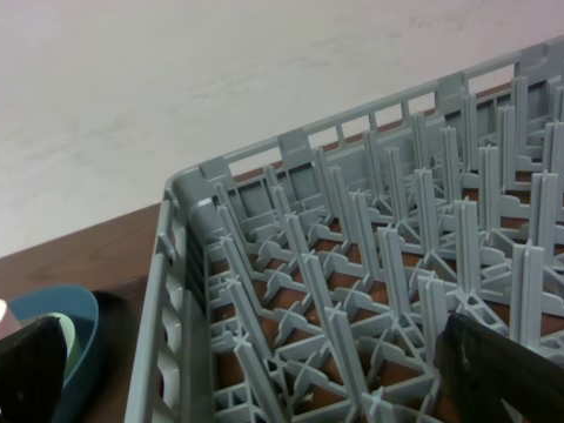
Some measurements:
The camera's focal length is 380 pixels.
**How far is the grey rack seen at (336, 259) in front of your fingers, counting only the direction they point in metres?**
Measured along the approach axis, the fingertips are short of the grey rack seen at (336, 259) by 0.225 m.

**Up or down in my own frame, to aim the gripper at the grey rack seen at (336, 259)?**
To aim directly at the grey rack seen at (336, 259), the end effector must shift, in its own frame, down.

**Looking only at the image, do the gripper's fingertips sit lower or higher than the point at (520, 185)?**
In the image, the gripper's fingertips appear lower than the point at (520, 185).

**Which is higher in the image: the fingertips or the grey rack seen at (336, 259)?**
The grey rack seen at (336, 259) is higher in the image.

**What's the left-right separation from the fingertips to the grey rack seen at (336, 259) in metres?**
Compared with the fingertips, the grey rack seen at (336, 259) sits off to the side by 0.081 m right.

